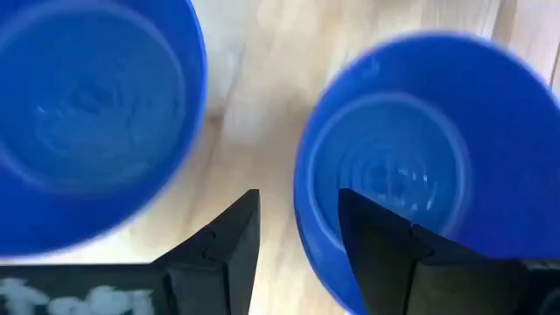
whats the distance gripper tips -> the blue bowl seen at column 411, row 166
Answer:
0.074 m
